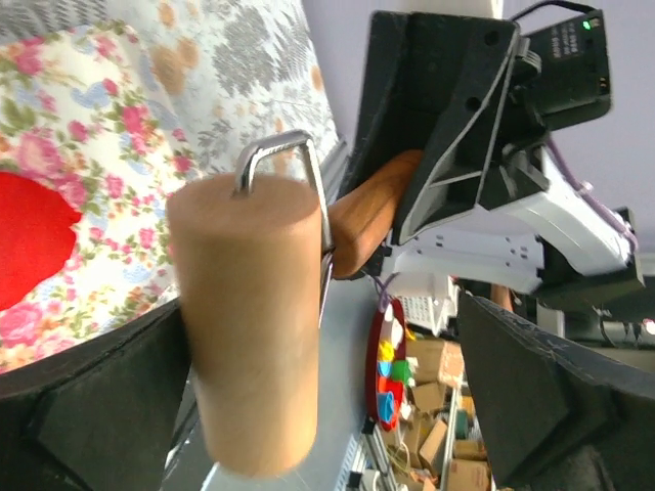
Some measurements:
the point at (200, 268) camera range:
10.7 cm.
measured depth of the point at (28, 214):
30.2 cm.
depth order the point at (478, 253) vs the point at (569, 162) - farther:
The point at (569, 162).
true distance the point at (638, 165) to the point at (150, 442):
85.8 cm.
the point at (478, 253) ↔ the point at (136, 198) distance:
38.6 cm.
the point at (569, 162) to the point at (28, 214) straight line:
77.6 cm.
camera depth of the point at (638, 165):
72.3 cm.
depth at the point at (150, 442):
10.5 cm.
